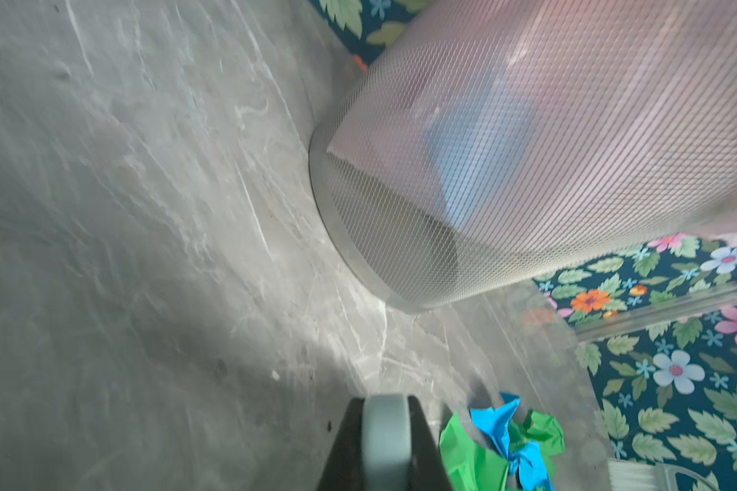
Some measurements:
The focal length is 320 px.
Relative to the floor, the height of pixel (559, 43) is 7 inches.
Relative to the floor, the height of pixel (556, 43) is 7 inches.
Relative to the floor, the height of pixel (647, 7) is 9 inches.
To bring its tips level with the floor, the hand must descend 4 inches.
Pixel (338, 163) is 1 inch above the floor.
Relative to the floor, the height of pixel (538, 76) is 7 inches.
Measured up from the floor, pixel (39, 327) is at 0 inches.
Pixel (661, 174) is 8 inches above the floor.
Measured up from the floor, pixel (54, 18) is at 0 inches.
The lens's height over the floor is 7 inches.
